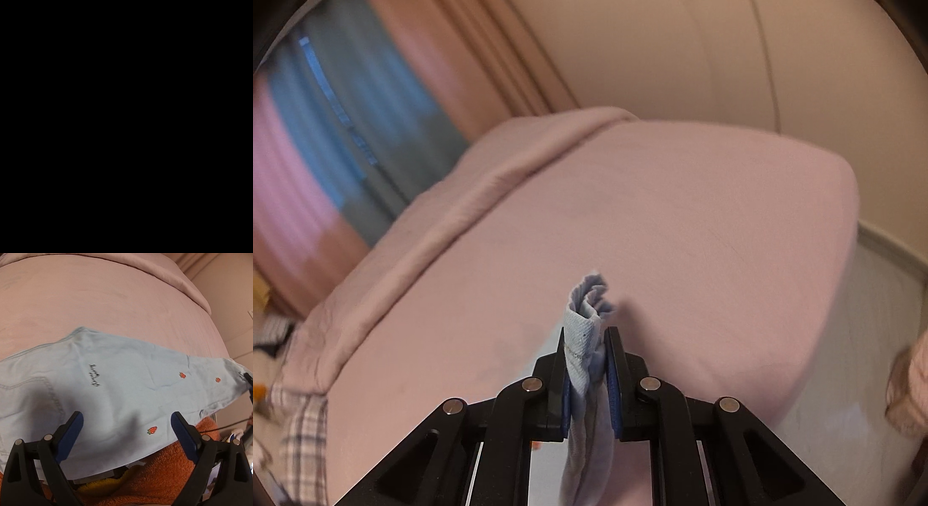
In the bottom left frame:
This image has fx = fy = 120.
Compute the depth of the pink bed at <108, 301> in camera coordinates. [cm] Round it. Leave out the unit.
24
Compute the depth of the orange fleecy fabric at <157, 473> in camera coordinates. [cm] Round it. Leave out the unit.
21
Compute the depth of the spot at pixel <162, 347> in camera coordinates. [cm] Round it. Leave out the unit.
25
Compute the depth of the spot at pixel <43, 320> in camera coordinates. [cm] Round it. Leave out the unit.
15
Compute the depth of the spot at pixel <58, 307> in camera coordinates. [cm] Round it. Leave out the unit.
17
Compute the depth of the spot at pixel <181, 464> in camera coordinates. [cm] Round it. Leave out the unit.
20
